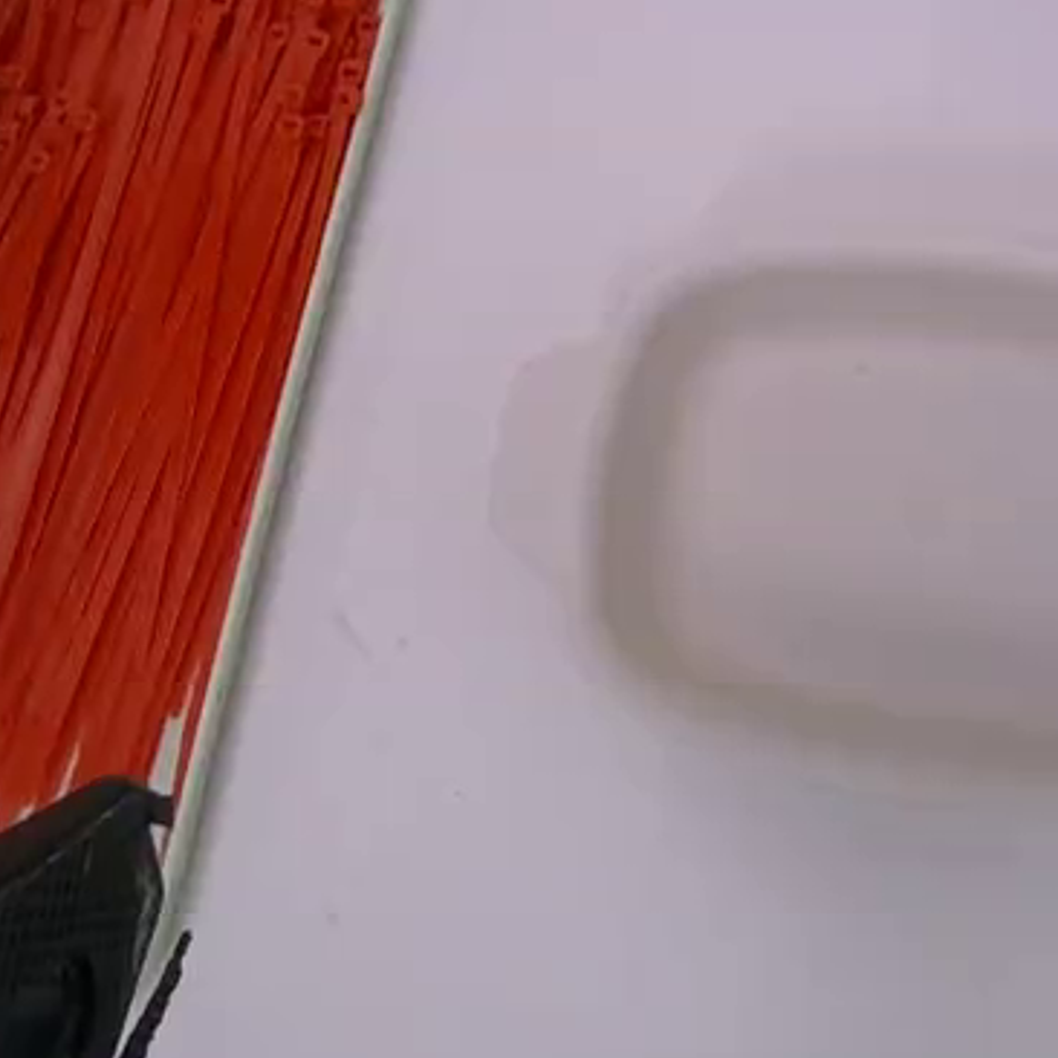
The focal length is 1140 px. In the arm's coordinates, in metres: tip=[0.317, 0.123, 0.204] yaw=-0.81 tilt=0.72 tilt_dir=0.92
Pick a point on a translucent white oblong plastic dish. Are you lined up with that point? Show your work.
Translucent white oblong plastic dish: at (938, 507)
Going straight down, the gripper lands at: (819, 747)
Offset right in the image: about 0.037 m
Offset up in the image: about 0.067 m
Image right, in the arm's axes = (cos(yaw), sin(yaw)) = (cos(-0.81), sin(-0.81)) = (0.689, -0.724)
Image up, in the arm's axes = (-sin(yaw), cos(yaw)) = (0.724, 0.689)
Move = offset right * image right + offset up * image up = 0.037 * (0.689, -0.724) + 0.067 * (0.724, 0.689) = (0.074, 0.019) m
Goal = tip + move = (0.317, 0.123) + (0.074, 0.019) = (0.391, 0.142) m
Distance to move = sqrt(0.074^2 + 0.019^2) = 0.076 m
Lined up (within 0.02 m)? 0.076 >= 0.02, so no
